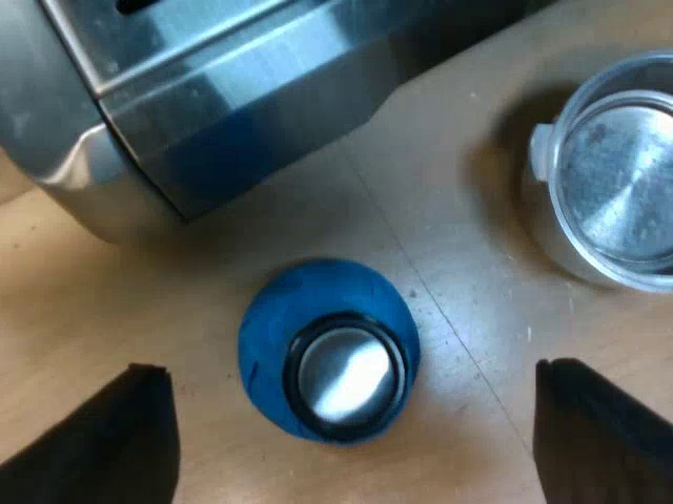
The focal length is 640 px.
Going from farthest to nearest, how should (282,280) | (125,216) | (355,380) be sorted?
(282,280) > (125,216) > (355,380)

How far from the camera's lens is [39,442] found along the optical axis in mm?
87

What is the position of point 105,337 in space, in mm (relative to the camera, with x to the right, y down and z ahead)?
(-68, 20, 183)

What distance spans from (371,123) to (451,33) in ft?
0.138

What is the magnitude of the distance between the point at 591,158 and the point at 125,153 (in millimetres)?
122

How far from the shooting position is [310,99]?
0.490 feet

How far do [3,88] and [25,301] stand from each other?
0.231 ft

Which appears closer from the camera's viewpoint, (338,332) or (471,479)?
(338,332)

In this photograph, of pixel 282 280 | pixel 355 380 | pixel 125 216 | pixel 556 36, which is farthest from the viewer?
pixel 556 36

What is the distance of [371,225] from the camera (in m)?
0.191

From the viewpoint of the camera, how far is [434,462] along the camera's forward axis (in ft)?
0.620

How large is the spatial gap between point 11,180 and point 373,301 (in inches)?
3.99

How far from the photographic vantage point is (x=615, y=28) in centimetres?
20.2

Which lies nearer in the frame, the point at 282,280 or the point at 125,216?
the point at 125,216

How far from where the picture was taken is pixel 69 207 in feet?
0.477

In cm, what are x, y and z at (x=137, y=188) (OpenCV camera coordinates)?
(-4.6, -1.8, 14.3)

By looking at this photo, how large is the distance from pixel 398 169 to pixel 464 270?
1.44 inches

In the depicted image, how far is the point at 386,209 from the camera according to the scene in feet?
0.630

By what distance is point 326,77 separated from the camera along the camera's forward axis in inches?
5.67

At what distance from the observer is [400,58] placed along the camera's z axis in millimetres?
156

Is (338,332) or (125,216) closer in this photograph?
(338,332)

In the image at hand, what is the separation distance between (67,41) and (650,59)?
0.446 feet

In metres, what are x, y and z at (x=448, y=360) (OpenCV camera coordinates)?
(0.031, 0.028, 0.191)
